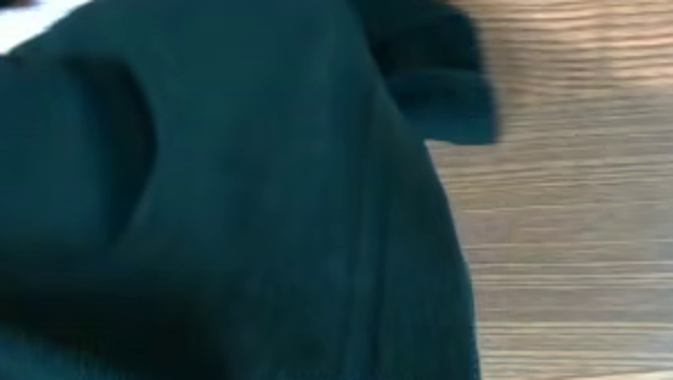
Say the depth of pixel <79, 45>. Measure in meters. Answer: 0.319 meters
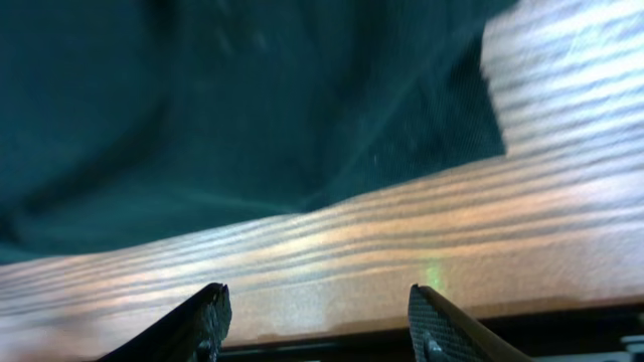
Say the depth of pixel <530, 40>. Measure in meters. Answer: 0.100 meters
